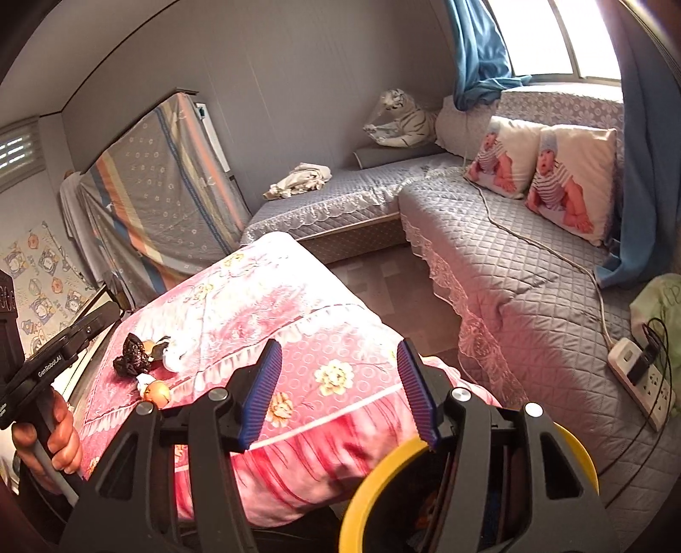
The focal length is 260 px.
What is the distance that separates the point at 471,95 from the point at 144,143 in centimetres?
241.8

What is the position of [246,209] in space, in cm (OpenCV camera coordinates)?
(-78.0, -55.5, 201.9)

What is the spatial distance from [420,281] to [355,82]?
1782 mm

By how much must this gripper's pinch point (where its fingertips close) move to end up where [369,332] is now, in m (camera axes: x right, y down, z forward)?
(0.040, 0.045, 0.245)

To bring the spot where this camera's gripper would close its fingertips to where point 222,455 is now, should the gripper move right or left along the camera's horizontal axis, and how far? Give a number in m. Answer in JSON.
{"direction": "left", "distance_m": 0.032}

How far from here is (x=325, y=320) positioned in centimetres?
39.8

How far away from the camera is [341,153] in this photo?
213.0 centimetres

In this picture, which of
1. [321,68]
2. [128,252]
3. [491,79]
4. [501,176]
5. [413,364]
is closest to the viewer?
[413,364]

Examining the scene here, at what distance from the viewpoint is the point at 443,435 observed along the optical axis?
0.064 meters

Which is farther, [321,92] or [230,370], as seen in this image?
[321,92]

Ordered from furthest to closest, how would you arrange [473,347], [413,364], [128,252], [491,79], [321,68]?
[128,252]
[321,68]
[491,79]
[473,347]
[413,364]

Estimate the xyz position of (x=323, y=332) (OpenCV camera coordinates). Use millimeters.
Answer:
(-25, 82, 376)

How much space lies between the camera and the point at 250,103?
1835mm

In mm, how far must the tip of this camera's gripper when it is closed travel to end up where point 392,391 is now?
193

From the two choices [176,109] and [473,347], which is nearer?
[473,347]

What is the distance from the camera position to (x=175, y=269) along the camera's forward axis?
2053 mm

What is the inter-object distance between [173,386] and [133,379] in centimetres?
17.2

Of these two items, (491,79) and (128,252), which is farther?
(128,252)

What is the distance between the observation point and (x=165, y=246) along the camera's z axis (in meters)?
1.944

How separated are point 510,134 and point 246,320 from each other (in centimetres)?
121.8

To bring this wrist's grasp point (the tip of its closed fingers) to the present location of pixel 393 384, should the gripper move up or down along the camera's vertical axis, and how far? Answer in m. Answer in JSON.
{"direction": "down", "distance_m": 0.093}

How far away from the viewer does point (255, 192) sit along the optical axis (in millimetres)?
2275

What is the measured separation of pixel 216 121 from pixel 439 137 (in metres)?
1.951

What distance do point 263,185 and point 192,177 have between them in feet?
2.362

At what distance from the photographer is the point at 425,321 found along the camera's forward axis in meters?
1.080

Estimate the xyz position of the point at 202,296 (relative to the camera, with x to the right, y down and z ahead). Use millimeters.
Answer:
(-364, 53, 622)

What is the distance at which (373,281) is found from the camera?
143.7 centimetres
